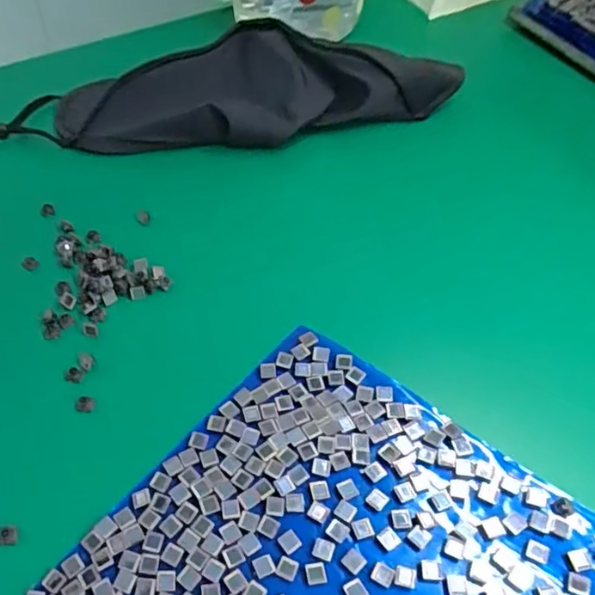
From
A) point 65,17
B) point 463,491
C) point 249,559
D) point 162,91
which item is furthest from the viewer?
point 65,17

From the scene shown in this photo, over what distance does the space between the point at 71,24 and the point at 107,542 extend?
400 mm

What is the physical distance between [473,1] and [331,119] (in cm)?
17.2

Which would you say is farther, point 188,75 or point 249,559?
point 188,75

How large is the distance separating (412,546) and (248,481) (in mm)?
57

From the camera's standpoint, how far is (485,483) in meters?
0.19

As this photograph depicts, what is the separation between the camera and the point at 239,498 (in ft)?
0.60

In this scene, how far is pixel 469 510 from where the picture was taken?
0.19 metres

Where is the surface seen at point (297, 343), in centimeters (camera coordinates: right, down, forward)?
(-0.1, 2.0, 22.4)

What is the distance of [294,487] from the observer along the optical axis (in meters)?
0.19

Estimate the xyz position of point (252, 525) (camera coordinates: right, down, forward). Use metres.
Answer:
(-0.015, 0.076, 0.178)

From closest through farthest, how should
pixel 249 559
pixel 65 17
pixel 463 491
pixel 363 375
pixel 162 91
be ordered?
1. pixel 249 559
2. pixel 463 491
3. pixel 363 375
4. pixel 162 91
5. pixel 65 17

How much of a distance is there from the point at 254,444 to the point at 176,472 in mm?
30

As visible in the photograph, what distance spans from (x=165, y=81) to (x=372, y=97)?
0.11 metres

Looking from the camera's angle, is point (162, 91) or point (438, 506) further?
point (162, 91)

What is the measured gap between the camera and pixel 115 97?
0.30 meters

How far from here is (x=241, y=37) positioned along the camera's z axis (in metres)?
0.32

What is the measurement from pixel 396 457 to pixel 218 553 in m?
0.07

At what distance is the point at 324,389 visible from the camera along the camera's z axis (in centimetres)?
21.4

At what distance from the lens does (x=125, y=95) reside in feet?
0.99

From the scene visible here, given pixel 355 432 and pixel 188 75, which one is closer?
pixel 355 432

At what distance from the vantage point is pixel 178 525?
17.6 centimetres

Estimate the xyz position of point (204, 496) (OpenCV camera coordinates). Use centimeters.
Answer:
(-3.2, 6.8, 18.2)
